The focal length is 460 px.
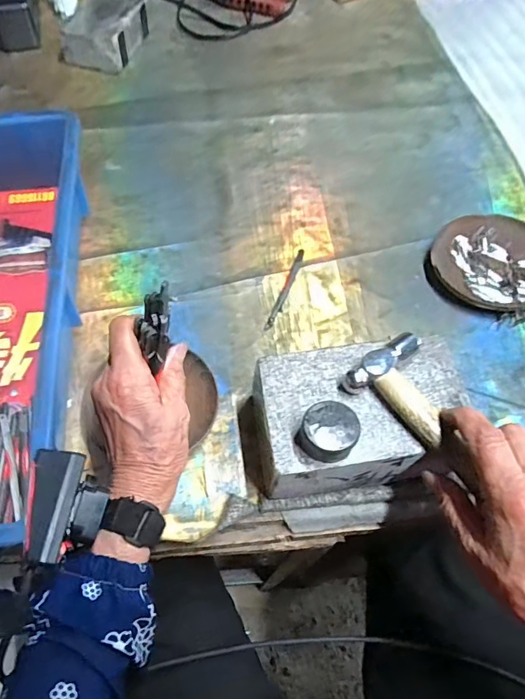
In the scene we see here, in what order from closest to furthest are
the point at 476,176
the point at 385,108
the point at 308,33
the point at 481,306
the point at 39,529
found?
1. the point at 39,529
2. the point at 481,306
3. the point at 476,176
4. the point at 385,108
5. the point at 308,33

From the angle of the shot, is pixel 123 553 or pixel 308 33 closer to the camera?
pixel 123 553

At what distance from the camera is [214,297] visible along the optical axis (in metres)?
0.474

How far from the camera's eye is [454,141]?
62.1 cm

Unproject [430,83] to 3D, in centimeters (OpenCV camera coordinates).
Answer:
(20.1, -31.5, 68.3)

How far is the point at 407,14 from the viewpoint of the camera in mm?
776

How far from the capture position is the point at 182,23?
0.748 m

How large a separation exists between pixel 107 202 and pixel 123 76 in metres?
0.227

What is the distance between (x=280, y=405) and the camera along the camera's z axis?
1.110 ft

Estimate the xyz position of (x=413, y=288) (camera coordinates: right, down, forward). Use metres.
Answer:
(0.144, -0.051, 0.493)

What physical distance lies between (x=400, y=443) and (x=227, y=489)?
0.444 ft

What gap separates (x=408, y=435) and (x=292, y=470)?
3.35 inches

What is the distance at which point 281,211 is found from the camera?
539mm

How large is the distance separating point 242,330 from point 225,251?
10.0 centimetres

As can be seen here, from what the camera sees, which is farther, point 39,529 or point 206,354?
point 206,354

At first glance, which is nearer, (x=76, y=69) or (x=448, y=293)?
(x=448, y=293)

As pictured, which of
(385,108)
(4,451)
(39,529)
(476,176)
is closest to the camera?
(39,529)

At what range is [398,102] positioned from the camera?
26.14 inches

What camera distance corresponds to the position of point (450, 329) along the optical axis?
0.465 metres

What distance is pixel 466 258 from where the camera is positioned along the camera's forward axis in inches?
20.11

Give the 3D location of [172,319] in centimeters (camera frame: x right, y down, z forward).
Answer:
(-9.0, -2.3, 45.5)

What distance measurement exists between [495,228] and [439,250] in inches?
2.52

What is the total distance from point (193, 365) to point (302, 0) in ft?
2.073
